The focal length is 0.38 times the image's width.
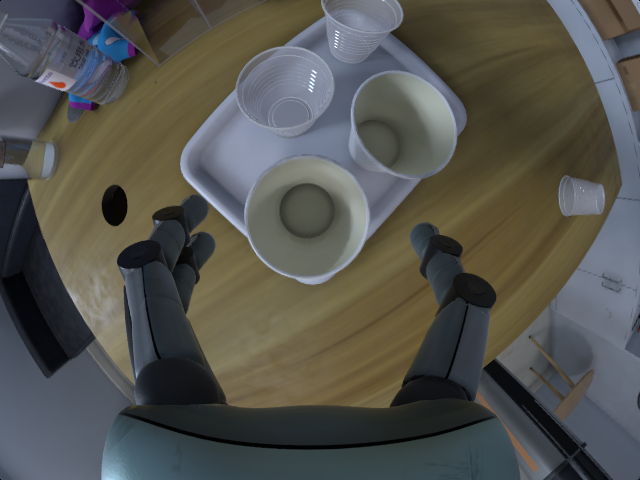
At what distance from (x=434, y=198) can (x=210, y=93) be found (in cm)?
27.0

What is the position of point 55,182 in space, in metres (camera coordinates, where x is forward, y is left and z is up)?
(0.202, 0.413, 0.090)

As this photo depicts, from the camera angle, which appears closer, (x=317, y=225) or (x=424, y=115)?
(x=424, y=115)

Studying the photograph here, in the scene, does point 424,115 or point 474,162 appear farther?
point 474,162

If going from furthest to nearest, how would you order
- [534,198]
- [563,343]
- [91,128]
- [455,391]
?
1. [563,343]
2. [534,198]
3. [91,128]
4. [455,391]

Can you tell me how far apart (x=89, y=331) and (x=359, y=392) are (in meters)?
1.058

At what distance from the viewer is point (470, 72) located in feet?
0.703

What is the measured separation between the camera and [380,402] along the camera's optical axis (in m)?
0.289

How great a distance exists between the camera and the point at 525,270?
267 millimetres

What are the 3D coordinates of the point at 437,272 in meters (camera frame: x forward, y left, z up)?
(0.096, -0.051, -0.014)

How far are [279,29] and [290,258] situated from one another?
0.834 ft

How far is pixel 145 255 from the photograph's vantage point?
6.4 cm

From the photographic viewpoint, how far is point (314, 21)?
0.196 m

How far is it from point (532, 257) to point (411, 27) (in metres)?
0.364

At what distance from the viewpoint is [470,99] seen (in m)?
0.221

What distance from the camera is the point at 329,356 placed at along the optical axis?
26.8 cm

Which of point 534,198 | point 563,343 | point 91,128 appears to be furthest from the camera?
point 563,343

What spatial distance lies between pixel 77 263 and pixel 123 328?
0.405 ft

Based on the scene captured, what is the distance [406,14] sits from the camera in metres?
0.197

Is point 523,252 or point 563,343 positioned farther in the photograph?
point 563,343

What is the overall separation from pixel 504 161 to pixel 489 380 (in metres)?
0.712

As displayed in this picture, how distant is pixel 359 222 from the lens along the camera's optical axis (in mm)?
162

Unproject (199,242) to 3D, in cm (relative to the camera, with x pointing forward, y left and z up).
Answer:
(11.8, 6.5, -0.1)
